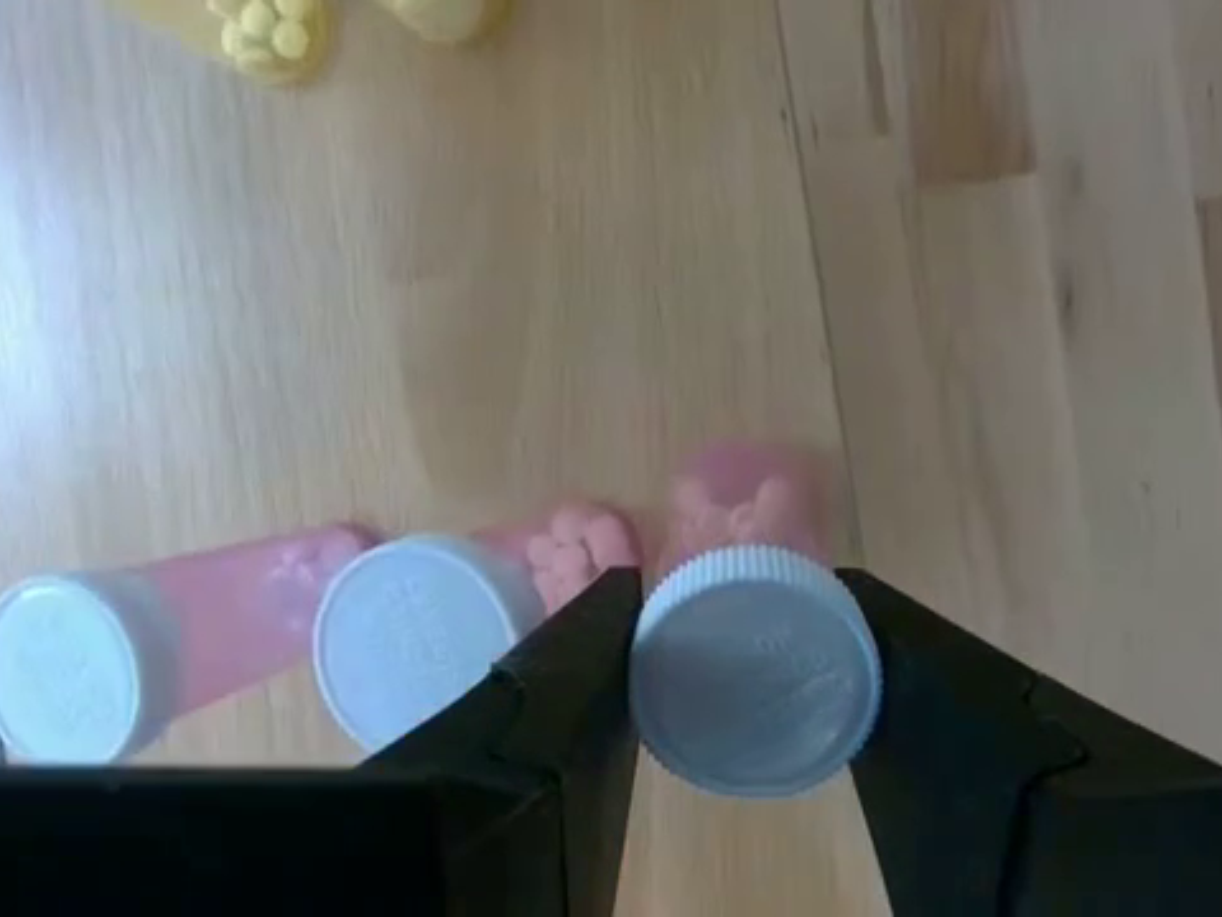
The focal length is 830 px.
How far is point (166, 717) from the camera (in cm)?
10.9
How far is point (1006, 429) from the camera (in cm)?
27.2
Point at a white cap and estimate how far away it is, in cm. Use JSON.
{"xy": [752, 653], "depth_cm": 8.3}
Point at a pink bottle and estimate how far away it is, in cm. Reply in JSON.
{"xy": [128, 645], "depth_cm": 10.3}
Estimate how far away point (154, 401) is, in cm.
17.1
